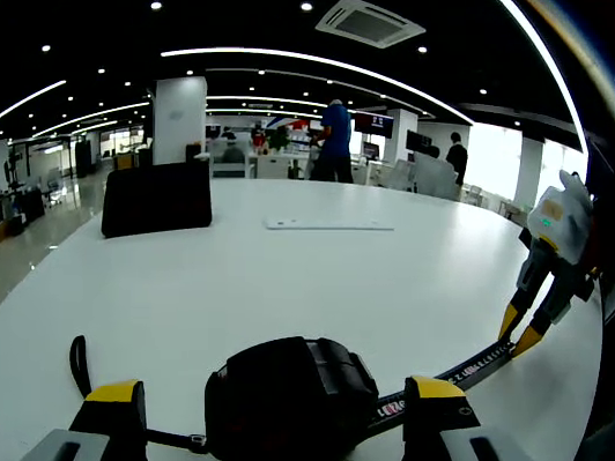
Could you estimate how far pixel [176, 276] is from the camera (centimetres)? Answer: Roughly 27.1 centimetres.
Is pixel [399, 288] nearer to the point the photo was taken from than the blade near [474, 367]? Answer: No.
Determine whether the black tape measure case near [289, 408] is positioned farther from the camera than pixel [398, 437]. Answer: No.
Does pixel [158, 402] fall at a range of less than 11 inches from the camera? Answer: Yes.
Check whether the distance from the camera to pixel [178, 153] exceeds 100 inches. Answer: Yes.
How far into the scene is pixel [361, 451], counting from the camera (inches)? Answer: Roughly 4.2 inches.
